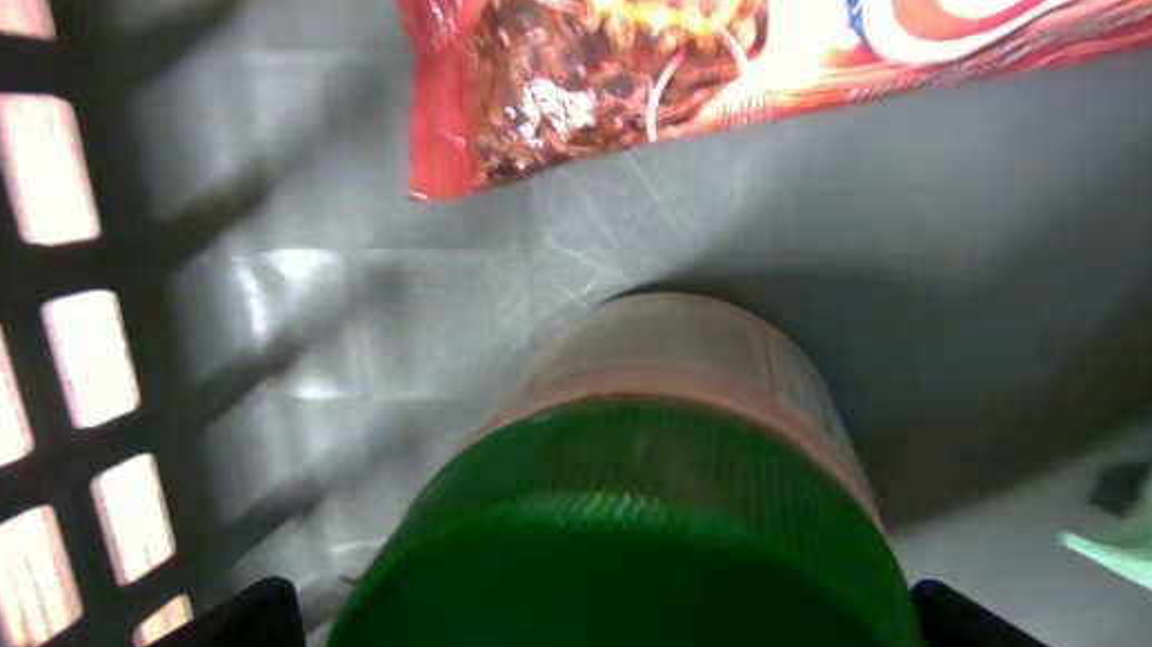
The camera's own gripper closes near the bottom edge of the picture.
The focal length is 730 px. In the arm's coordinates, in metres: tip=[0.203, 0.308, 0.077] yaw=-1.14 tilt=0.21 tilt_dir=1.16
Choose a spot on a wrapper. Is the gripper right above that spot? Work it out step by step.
Wrapper: pixel (590, 61)
Spot straight below the gripper: (629, 440)
Offset right in the picture ~ -0.007 m
Offset up in the picture ~ 0.073 m
Picture right, in the arm's axes = (cos(yaw), sin(yaw)) = (cos(-1.14), sin(-1.14)) = (0.418, -0.909)
Picture up, in the arm's axes = (-sin(yaw), cos(yaw)) = (0.909, 0.418)
Move = offset right * picture right + offset up * picture up = -0.007 * (0.418, -0.909) + 0.073 * (0.909, 0.418) = (0.063, 0.037) m
Target = tip + move = (0.203, 0.308) + (0.063, 0.037) = (0.266, 0.345) m
Length of the move = sqrt(0.063**2 + 0.037**2) = 0.073 m
Lined up (within 0.02 m)? 0.073 >= 0.02, so no
